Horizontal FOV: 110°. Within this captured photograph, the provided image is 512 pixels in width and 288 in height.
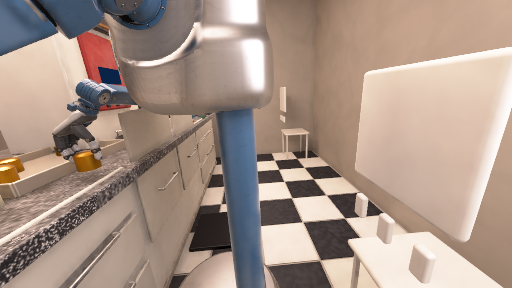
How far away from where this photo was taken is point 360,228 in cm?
165.4

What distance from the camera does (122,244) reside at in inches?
31.84

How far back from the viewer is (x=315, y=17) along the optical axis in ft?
10.39

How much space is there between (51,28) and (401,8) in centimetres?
216.1

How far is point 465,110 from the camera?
15.21 inches

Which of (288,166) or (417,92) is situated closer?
(417,92)

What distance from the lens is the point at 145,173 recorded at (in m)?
1.03

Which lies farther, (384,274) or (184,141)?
(184,141)

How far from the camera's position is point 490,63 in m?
0.34

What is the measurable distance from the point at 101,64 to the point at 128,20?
114.3 centimetres

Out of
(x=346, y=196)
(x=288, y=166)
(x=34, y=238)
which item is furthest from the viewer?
(x=288, y=166)

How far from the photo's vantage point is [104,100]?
0.72 meters

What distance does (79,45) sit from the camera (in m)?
1.11

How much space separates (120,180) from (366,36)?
8.118ft

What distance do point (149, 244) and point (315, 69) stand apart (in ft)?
11.41

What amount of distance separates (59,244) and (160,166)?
0.68m

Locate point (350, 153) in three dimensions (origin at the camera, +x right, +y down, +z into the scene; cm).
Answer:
(124.7, 12.5, 241.0)

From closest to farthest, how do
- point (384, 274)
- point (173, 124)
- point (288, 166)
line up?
point (384, 274) → point (173, 124) → point (288, 166)

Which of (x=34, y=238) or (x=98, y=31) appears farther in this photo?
(x=98, y=31)

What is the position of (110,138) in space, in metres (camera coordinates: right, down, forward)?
(-1.044, -0.039, 1.310)

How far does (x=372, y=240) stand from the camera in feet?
2.98

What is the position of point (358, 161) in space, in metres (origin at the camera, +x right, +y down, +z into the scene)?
(0.436, 0.074, 0.777)

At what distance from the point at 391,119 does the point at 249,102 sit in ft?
1.53
